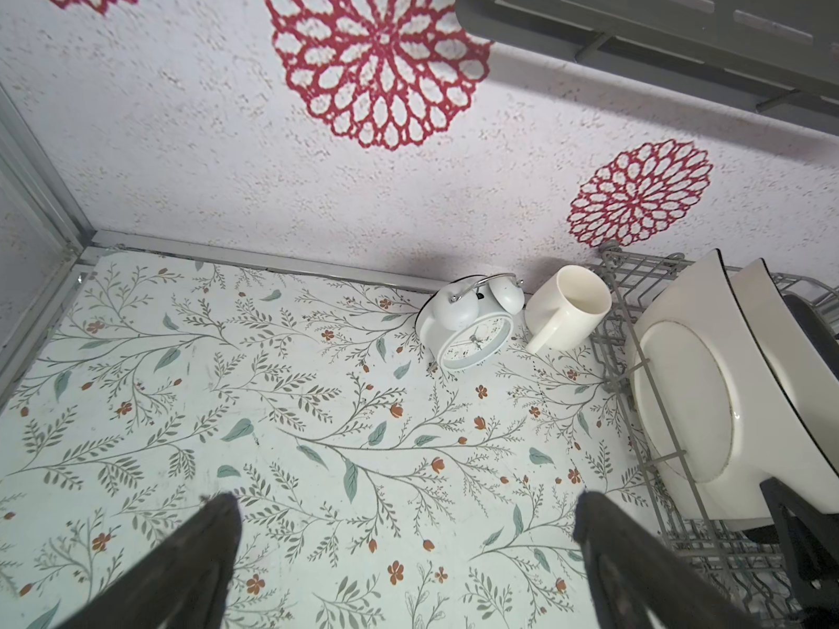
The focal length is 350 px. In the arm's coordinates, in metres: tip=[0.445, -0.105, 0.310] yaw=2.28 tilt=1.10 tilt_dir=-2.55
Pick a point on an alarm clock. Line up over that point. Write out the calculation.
Alarm clock: at (465, 317)
Going straight down, the gripper lands at: (354, 558)
Gap right in the picture ≈ 0.083 m
Gap up in the picture ≈ 0.182 m
Picture right, in the arm's axes = (cos(yaw), sin(yaw)) = (cos(2.28), sin(2.28)) = (-0.651, 0.759)
Picture up, in the arm's axes = (-sin(yaw), cos(yaw)) = (-0.759, -0.651)
Move = gap right × picture right + gap up × picture up = 0.083 × (-0.651, 0.759) + 0.182 × (-0.759, -0.651) = (-0.192, -0.055) m
Goal = tip + move = (0.445, -0.105) + (-0.192, -0.055) = (0.253, -0.160) m
Distance to move = √((-0.192)² + (-0.055)²) = 0.200 m
Lined up to begin with (within 0.02 m)? 0.200 ≥ 0.02, so no
